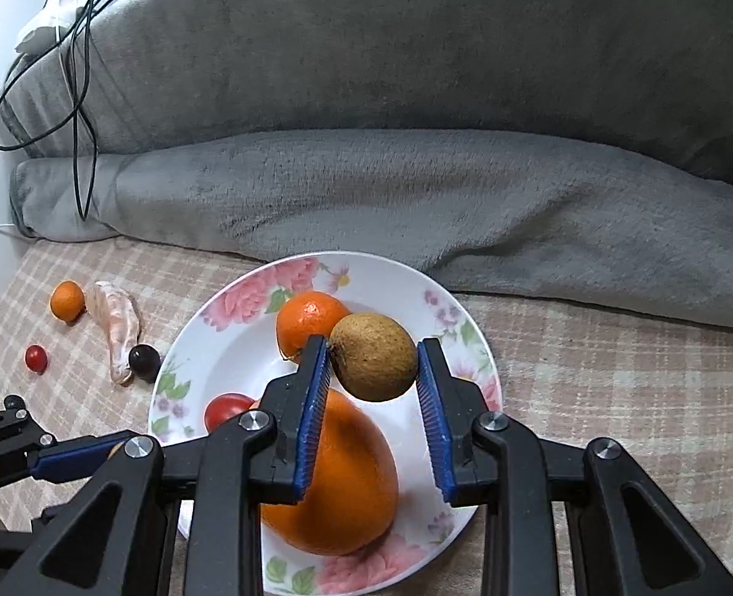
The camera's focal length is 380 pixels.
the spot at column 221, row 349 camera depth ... 21.2 cm
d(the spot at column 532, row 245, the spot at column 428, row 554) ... 16.0 cm
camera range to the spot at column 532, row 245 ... 19.2 cm
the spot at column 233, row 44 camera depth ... 18.1 cm
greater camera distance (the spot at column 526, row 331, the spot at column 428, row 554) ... The spot at column 526, row 331
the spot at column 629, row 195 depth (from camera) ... 15.5 cm
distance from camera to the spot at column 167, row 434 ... 17.9 cm
